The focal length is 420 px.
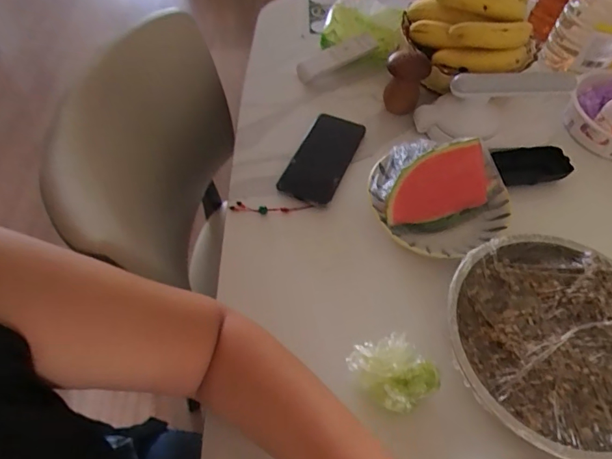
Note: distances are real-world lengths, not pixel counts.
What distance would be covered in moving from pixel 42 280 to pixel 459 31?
1.830ft

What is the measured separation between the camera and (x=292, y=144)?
0.61 metres

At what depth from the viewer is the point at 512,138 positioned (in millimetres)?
604

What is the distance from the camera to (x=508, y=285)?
0.45m

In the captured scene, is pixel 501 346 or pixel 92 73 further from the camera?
pixel 92 73

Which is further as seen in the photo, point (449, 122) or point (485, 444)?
point (449, 122)

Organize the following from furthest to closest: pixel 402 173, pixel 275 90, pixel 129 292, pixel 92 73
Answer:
1. pixel 92 73
2. pixel 275 90
3. pixel 402 173
4. pixel 129 292

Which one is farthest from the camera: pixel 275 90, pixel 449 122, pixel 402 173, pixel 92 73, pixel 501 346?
pixel 92 73

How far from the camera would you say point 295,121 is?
64.2 centimetres

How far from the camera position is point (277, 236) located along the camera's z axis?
55.0 centimetres

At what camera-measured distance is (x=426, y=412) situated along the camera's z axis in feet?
1.44

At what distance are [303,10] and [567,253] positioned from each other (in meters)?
0.62

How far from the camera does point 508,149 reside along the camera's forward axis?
0.59 meters

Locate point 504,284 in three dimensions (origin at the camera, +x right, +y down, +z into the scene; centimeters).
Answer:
(20.9, 5.8, 44.7)

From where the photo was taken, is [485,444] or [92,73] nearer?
[485,444]

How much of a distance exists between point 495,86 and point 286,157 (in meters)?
0.29

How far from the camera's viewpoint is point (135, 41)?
0.83 m

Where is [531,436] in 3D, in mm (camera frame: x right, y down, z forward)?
(187, 171, 350)

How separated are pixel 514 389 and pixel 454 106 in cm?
37.2

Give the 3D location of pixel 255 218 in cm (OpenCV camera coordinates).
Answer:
(-6.6, -1.5, 55.4)

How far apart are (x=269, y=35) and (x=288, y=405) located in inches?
24.18

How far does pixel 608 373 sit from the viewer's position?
391mm

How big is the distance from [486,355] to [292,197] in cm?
29.3
